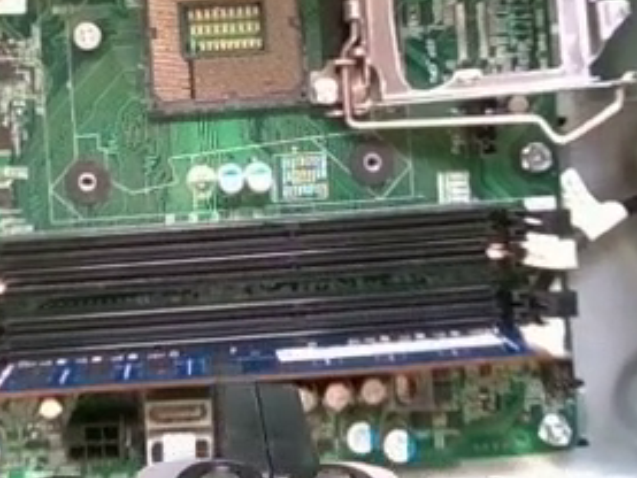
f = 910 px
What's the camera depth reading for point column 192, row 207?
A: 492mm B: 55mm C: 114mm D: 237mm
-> D
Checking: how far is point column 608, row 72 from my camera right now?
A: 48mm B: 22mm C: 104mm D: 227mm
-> D
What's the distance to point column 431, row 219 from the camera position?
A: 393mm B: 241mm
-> B
